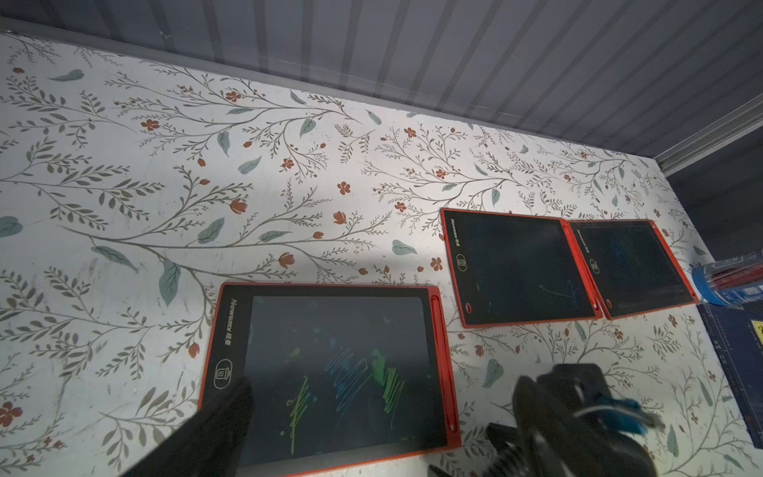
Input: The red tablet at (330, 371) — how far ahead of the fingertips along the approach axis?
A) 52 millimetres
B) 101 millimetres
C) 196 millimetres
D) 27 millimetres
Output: B) 101 millimetres
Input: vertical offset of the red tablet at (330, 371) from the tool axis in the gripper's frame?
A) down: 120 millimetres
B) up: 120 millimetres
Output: A) down: 120 millimetres
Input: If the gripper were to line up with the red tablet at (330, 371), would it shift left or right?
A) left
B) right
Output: A) left
